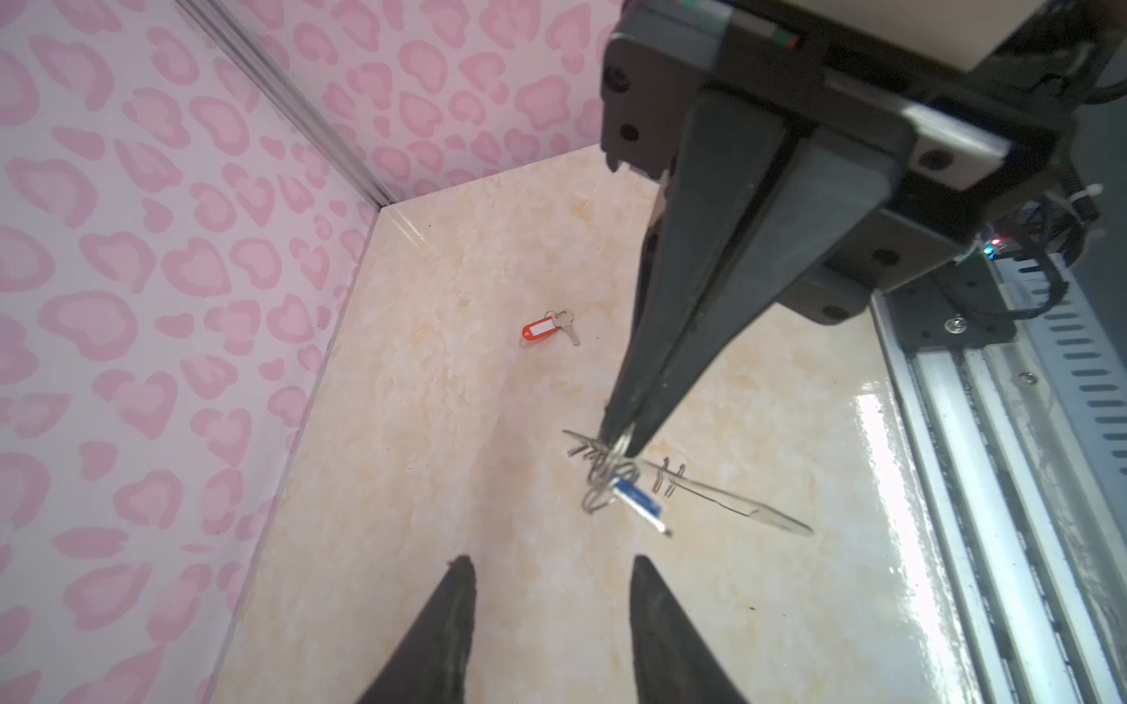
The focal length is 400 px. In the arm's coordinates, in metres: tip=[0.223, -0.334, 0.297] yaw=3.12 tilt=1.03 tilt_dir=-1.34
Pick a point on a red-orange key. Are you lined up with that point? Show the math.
Red-orange key: pixel (542, 328)
Spot straight below the gripper: (679, 587)
Offset right in the image: about -0.115 m
Offset up in the image: about 0.259 m
Image right, in the arm's axes = (cos(yaw), sin(yaw)) = (cos(3.12), sin(3.12)) = (-1.000, 0.022)
Image up, in the arm's axes = (-sin(yaw), cos(yaw)) = (-0.022, -1.000)
Move = offset right * image right + offset up * image up = -0.115 * (-1.000, 0.022) + 0.259 * (-0.022, -1.000) = (0.109, -0.262) m
New position = tip + move = (0.223, -0.334) + (0.109, -0.262) = (0.332, -0.596) m
Length of the move = sqrt(0.109^2 + (-0.262)^2) = 0.284 m
Lined up (within 0.02 m)? 0.284 >= 0.02, so no
